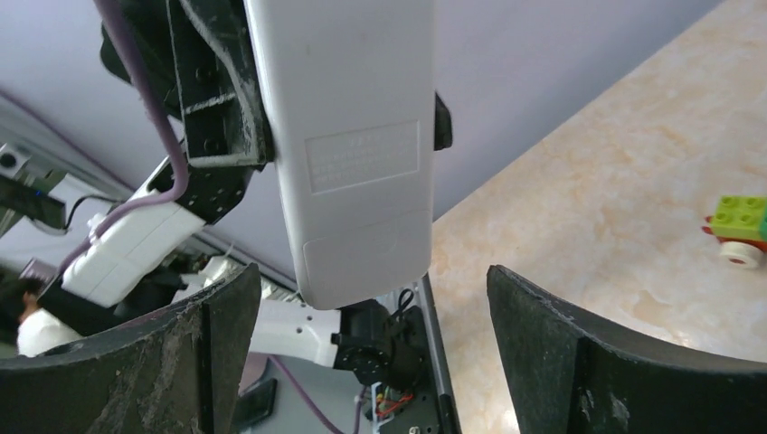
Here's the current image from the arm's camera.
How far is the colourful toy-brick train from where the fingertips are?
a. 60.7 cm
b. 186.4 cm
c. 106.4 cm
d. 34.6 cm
d
